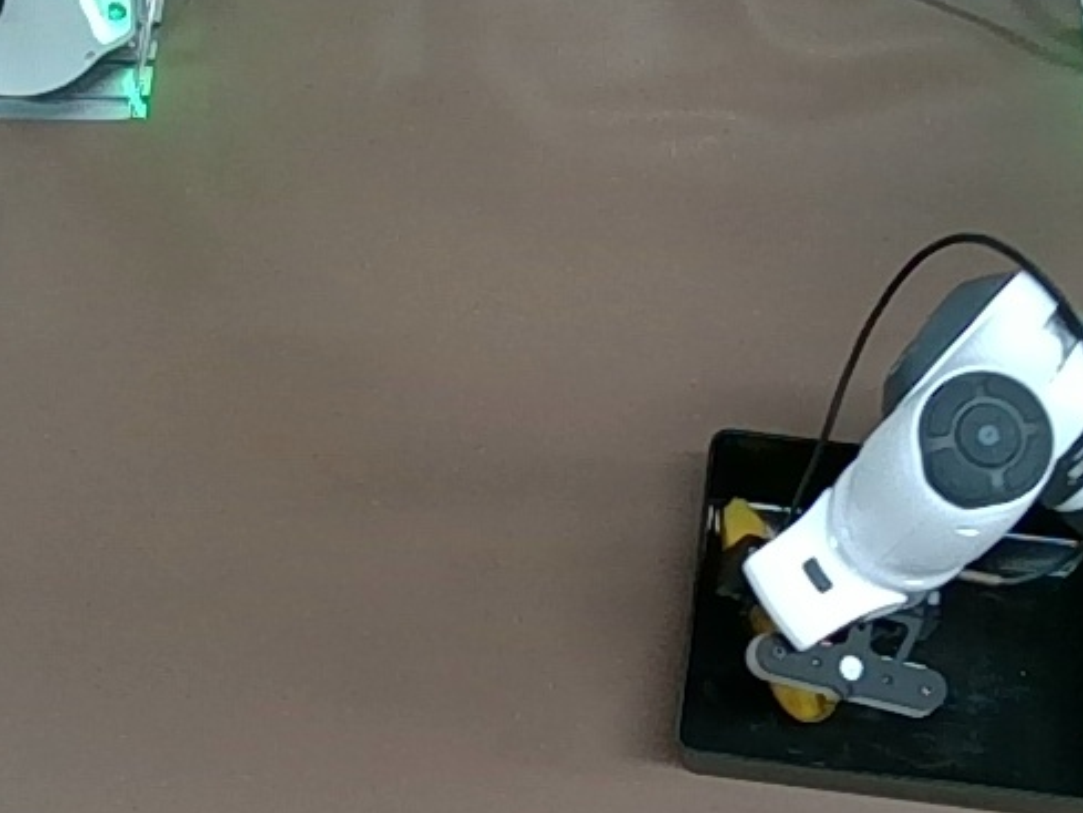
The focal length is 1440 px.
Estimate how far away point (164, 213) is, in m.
1.230
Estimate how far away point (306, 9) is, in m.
1.296
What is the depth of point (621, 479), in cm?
114.8
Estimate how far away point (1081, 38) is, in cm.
128.7
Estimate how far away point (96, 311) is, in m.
1.200
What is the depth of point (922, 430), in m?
0.713
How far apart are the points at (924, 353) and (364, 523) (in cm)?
52.1
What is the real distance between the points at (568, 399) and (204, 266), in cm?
32.9
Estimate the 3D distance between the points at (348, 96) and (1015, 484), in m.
0.802
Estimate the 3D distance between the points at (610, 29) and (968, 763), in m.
0.709
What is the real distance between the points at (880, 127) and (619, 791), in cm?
62.5
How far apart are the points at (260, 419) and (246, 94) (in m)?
0.318
